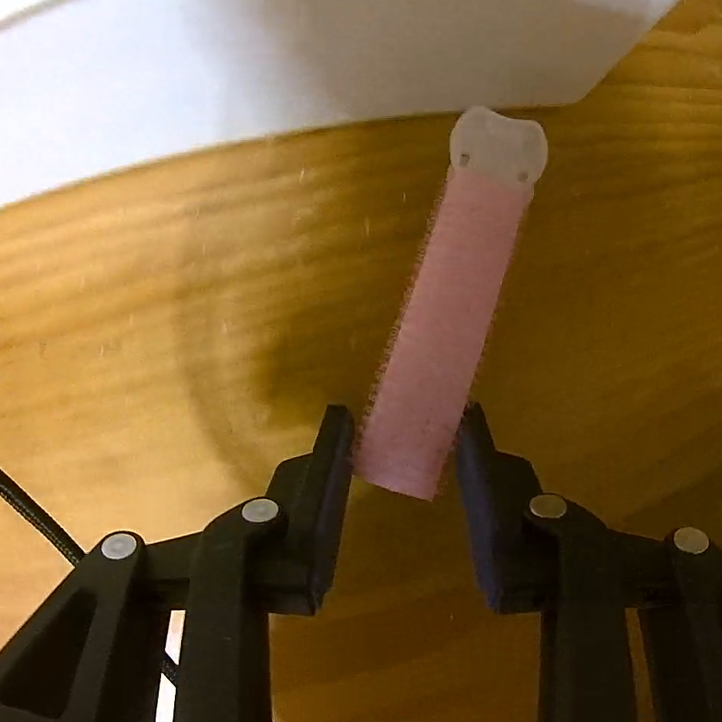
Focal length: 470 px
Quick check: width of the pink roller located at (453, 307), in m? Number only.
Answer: 0.021
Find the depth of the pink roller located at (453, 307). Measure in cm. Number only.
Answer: 10.8
